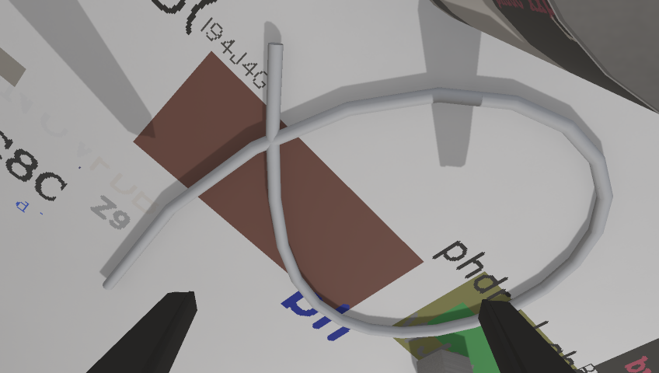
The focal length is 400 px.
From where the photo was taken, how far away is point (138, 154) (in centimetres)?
16.1

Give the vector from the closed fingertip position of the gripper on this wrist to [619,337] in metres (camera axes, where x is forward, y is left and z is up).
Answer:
(0.044, -0.130, -0.028)

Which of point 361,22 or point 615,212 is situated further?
point 615,212

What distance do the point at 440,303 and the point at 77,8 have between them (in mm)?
183

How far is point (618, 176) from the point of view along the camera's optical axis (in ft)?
0.485

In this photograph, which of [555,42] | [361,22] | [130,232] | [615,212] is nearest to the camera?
[555,42]

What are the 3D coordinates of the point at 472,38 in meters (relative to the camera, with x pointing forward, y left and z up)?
(0.131, -0.047, 0.048)

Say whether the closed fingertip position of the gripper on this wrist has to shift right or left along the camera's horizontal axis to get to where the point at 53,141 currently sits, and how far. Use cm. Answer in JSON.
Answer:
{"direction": "left", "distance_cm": 11.3}

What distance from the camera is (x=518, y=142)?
0.477 ft

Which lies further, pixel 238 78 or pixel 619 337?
pixel 619 337

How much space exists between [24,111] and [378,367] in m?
0.194

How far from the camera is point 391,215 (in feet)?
0.537

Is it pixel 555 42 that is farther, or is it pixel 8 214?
pixel 8 214

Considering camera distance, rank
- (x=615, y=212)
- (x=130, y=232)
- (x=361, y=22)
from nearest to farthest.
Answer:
1. (x=361, y=22)
2. (x=615, y=212)
3. (x=130, y=232)

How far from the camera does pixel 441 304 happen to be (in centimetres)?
18.3

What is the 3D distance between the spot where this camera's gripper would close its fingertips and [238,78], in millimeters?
87

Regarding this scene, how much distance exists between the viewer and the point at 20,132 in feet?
0.527

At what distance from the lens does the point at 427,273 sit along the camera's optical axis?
0.577ft

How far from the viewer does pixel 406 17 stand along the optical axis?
0.130 m

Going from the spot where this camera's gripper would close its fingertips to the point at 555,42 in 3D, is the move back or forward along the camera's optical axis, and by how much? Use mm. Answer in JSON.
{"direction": "back", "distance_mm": 100}

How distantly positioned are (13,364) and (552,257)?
0.290 metres

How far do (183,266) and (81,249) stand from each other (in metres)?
0.048

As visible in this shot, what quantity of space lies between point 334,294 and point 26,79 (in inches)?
5.93

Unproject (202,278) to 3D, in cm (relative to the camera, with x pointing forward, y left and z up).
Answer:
(18.8, 5.9, -4.3)

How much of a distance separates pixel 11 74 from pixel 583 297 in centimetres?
24.7

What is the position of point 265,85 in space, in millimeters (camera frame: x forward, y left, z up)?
(144, 23, 36)

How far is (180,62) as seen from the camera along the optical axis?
14.2 centimetres
